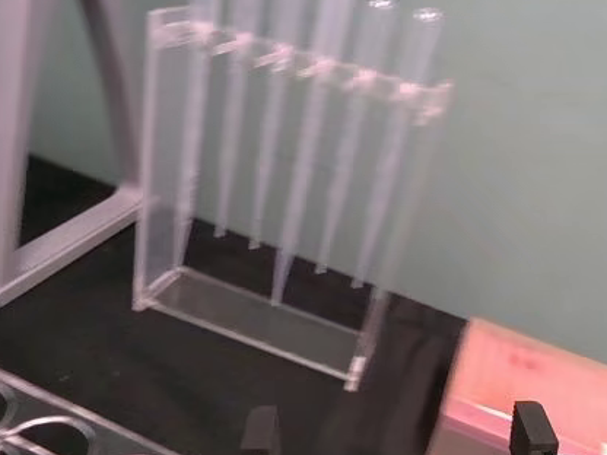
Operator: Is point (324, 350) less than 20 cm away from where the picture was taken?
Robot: no
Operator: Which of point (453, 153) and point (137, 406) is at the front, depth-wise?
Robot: point (137, 406)
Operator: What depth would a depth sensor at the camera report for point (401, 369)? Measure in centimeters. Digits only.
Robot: 37.4
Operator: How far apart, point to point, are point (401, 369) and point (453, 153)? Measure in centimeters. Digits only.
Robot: 38.1
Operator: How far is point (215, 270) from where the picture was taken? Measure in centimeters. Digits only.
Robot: 43.0
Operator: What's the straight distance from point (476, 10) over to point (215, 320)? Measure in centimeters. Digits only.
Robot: 44.3
